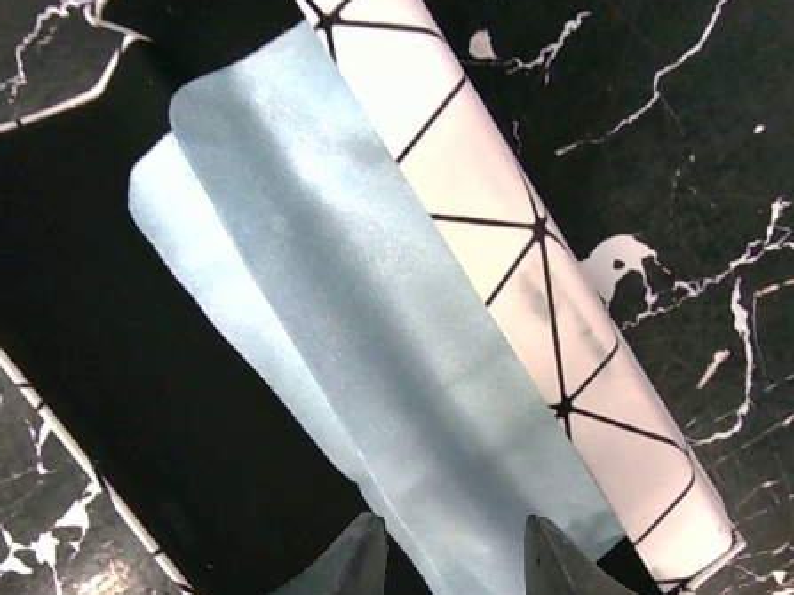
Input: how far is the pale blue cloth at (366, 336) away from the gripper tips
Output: 3.9 centimeters
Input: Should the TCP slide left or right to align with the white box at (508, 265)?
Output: right
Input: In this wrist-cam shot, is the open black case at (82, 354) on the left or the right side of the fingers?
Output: left
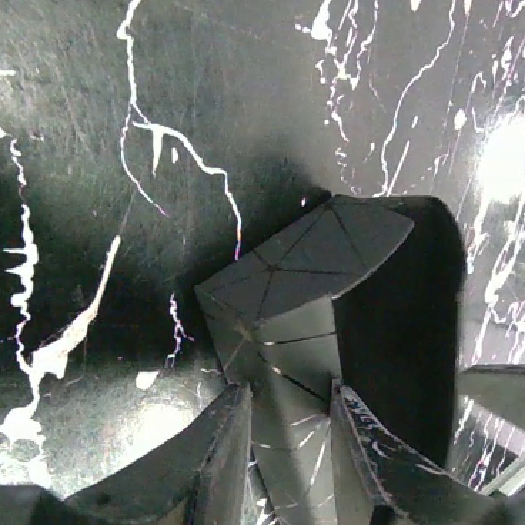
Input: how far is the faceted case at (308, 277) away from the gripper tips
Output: 3.5 centimeters
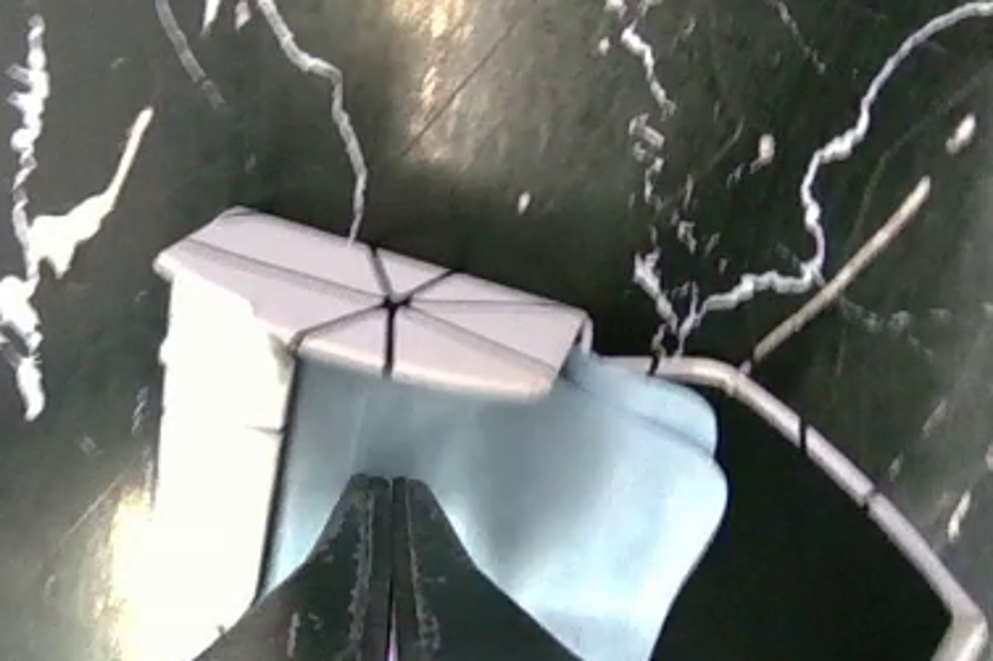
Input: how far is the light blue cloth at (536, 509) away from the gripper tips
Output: 2.1 centimeters
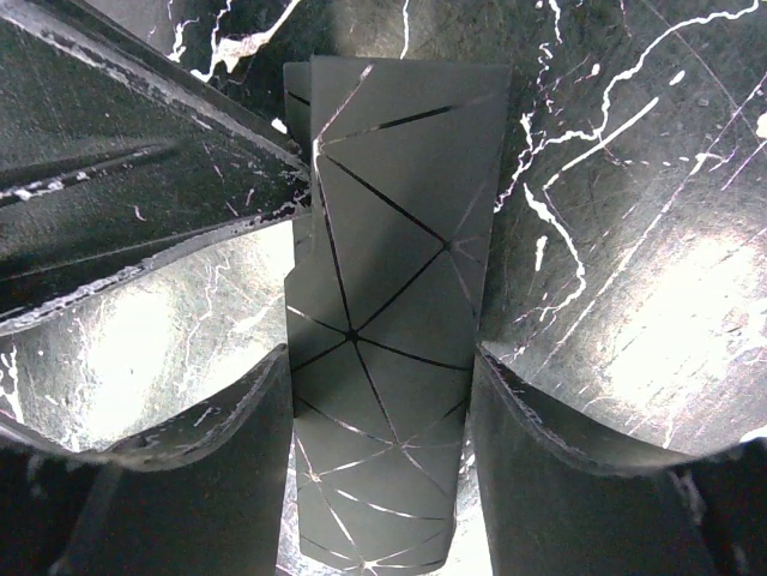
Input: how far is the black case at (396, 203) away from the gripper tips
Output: 5.5 centimeters
